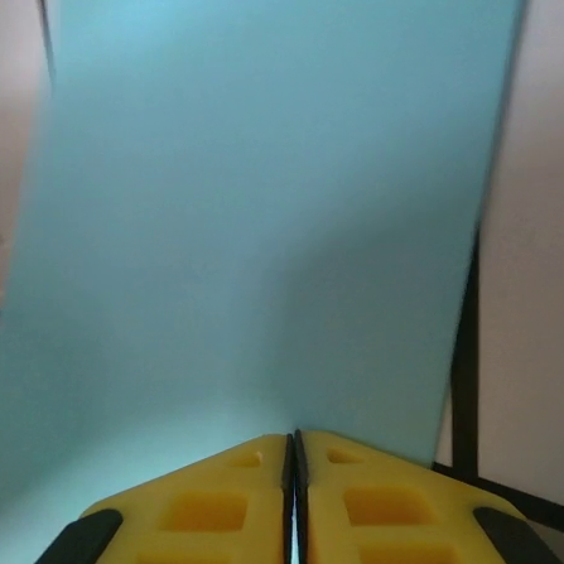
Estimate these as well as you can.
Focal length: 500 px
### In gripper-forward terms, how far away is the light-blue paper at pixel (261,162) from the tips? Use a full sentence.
The forward offset of the light-blue paper at pixel (261,162) from the gripper's fingertips along the approach axis is 1.6cm.

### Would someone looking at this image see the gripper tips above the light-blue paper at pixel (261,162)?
No.

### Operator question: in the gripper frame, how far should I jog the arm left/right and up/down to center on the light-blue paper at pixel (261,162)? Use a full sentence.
To center the light-blue paper at pixel (261,162) on the tool axis, the gripper moves 0.6cm to the left and 5.2cm up.

